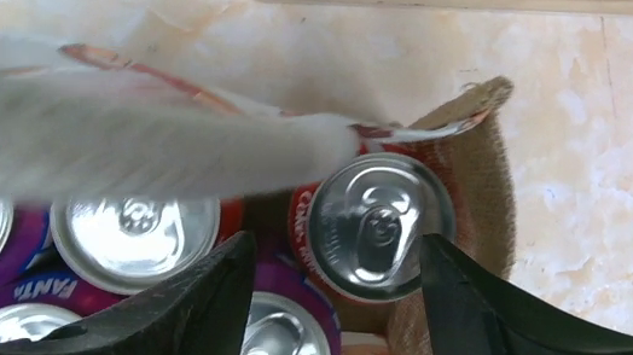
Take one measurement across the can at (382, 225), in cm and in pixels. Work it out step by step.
Actual size ~ 5.8 cm
Edge pixels: (306, 267), (448, 191)
Size in pixels = sqrt((448 - 306)**2 + (267 - 191)**2) = 161 px
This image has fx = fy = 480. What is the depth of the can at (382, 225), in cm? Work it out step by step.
Distance = focal length * actual size / size in pixels = 480 * 5.8 / 161 = 17.3 cm
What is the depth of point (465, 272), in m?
0.107
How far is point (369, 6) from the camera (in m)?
0.281
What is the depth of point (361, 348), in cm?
25.2
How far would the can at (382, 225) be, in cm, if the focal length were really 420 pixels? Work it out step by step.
Distance = focal length * actual size / size in pixels = 420 * 5.8 / 161 = 15.1 cm
